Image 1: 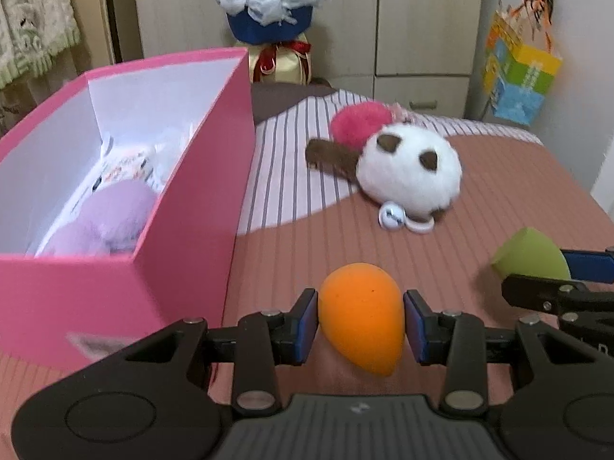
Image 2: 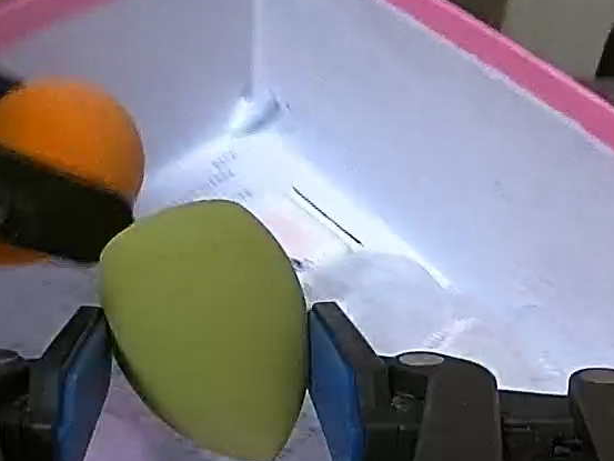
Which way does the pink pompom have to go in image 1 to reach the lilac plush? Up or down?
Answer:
Down
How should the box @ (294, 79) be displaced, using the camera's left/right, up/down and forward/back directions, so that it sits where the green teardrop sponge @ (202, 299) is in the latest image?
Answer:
Left: 0.037 metres, down: 0.050 metres, back: 0.202 metres
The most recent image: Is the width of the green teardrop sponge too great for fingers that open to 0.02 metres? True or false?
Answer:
True
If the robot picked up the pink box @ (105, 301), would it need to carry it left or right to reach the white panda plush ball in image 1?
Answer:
Right
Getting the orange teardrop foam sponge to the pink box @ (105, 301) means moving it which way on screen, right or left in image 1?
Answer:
Left
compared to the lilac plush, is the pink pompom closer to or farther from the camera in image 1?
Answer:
Farther
